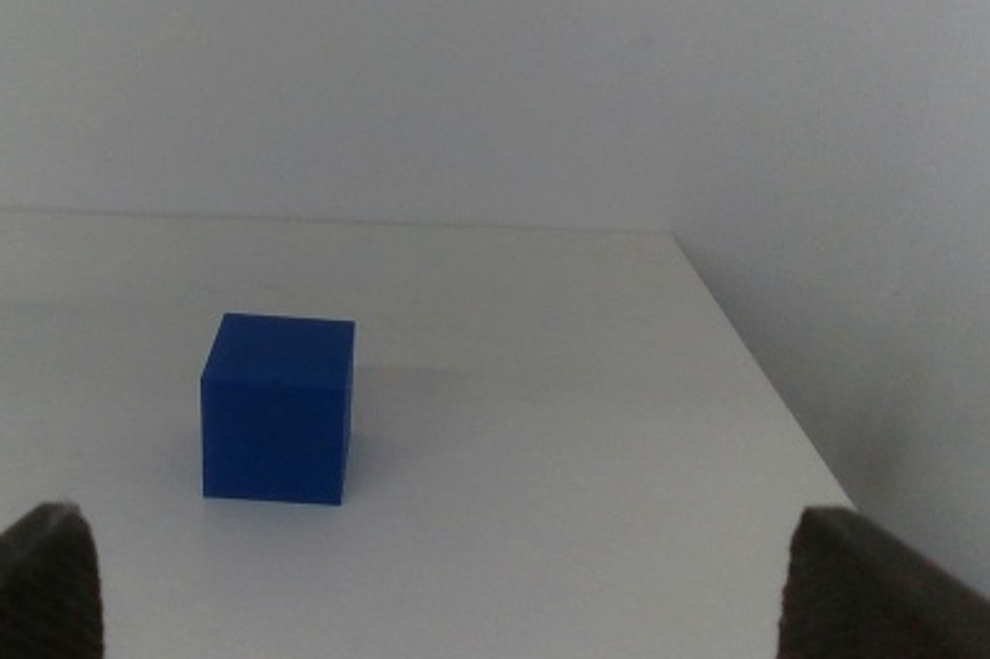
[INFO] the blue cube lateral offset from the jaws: left 2in
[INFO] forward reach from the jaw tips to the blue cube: 10in
